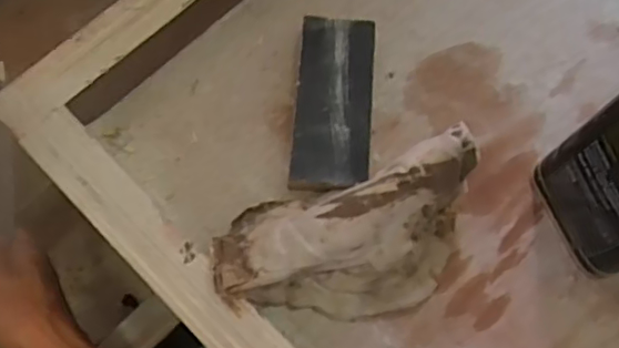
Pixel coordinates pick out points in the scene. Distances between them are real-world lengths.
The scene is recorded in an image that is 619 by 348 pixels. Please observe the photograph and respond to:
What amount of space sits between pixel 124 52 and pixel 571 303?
0.332 metres

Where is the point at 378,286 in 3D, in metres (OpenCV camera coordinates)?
(0.044, 0.072, 0.410)

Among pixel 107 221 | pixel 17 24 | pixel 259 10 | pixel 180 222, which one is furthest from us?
pixel 17 24

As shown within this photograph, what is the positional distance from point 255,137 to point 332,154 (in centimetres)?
6.0

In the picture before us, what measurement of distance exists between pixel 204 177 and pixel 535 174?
22.5 centimetres

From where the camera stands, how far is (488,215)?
43.3 cm

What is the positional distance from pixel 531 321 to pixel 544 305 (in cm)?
1.5

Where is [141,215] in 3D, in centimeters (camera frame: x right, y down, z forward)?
(-10.0, 2.5, 38.1)

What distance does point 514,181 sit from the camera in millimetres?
445

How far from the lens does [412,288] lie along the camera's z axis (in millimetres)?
412

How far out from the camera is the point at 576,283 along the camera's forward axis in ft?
1.386

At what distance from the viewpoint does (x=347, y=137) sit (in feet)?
1.398

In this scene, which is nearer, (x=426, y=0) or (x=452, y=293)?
(x=452, y=293)

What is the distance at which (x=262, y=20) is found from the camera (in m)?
0.480

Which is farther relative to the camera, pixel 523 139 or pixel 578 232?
pixel 523 139

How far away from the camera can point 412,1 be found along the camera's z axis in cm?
49.3

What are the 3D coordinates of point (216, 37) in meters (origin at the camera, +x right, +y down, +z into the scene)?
(-0.069, -0.102, 0.475)

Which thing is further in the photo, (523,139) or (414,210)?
(523,139)

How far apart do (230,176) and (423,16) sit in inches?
7.65

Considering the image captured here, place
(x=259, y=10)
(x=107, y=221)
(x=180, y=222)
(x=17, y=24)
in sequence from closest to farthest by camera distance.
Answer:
(x=107, y=221), (x=180, y=222), (x=259, y=10), (x=17, y=24)

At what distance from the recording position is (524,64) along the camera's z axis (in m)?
0.475

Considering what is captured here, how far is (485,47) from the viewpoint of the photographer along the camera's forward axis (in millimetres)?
480

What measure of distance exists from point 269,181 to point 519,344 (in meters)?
0.191
